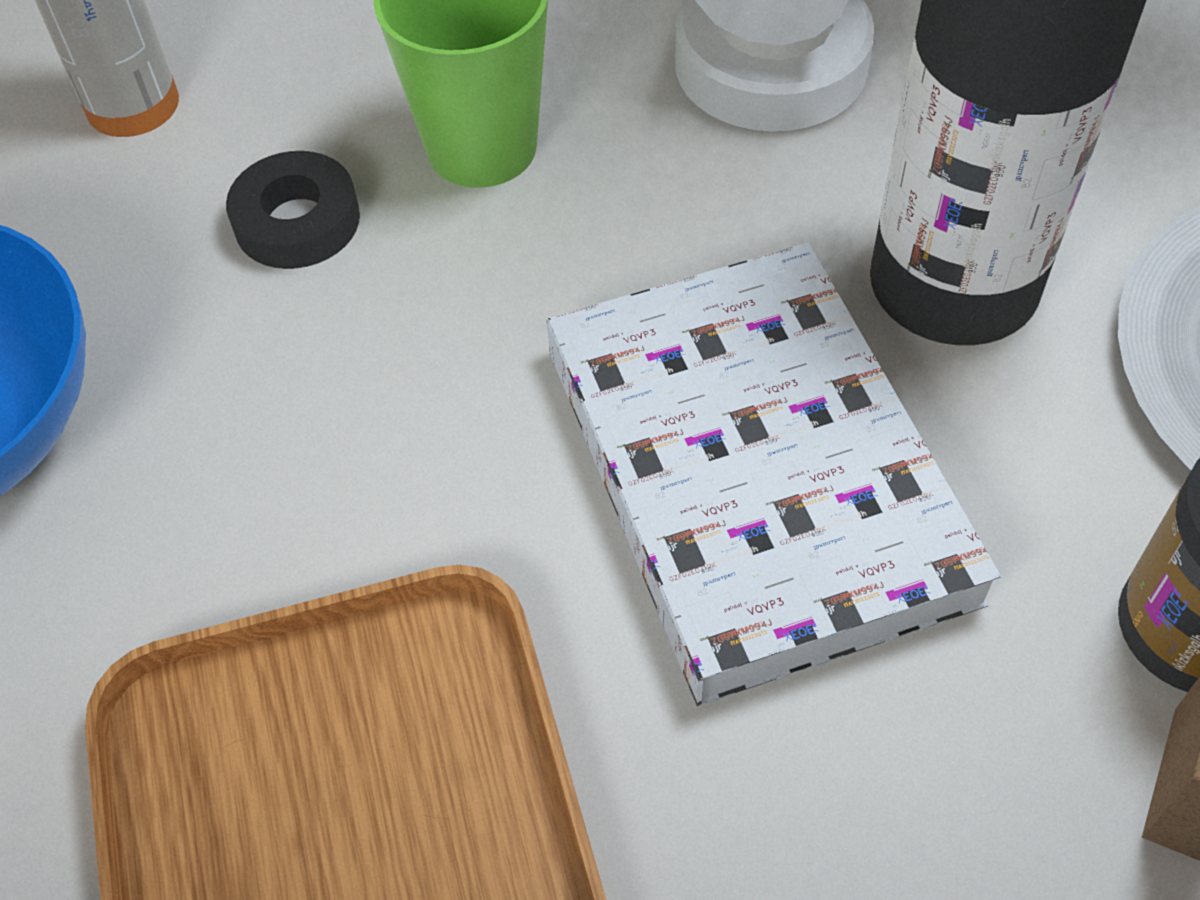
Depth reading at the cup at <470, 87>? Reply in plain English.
By my estimate, the cup at <470, 87> is 71.4 cm from the camera.

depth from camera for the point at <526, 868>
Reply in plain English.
The distance from the camera to the point at <526, 868> is 57.6 cm.

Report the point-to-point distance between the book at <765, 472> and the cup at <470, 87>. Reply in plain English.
The estimated distance from the cup at <470, 87> to the book at <765, 472> is 24.6 cm.

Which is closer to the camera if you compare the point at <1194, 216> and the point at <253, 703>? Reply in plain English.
Between the point at <1194, 216> and the point at <253, 703>, the one that comes first in depth is the point at <253, 703>.

